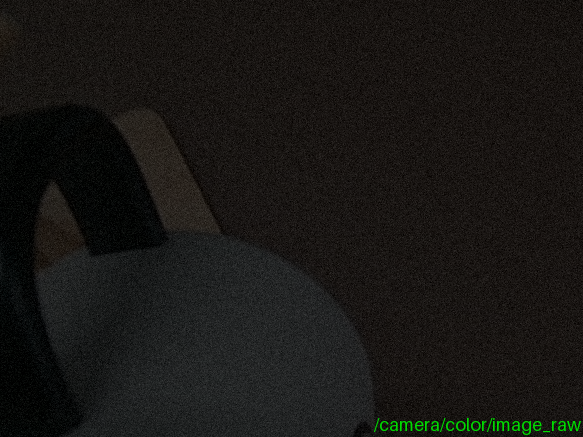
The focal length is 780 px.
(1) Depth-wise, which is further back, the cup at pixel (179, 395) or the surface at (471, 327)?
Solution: surface at (471, 327)
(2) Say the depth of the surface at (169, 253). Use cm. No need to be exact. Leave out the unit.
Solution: 16
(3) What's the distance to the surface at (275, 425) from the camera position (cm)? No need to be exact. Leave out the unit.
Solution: 12
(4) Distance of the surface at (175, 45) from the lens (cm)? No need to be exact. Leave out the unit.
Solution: 52
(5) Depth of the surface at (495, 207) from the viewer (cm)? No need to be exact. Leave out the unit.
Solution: 49
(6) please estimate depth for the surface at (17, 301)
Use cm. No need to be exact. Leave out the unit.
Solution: 10
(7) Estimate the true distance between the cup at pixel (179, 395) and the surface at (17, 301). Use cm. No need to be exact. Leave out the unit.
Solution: 3
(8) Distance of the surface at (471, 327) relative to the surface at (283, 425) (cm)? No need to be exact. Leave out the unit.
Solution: 36
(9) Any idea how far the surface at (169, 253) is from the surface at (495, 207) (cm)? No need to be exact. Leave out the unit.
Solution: 36
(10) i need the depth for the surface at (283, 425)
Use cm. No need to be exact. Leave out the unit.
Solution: 12
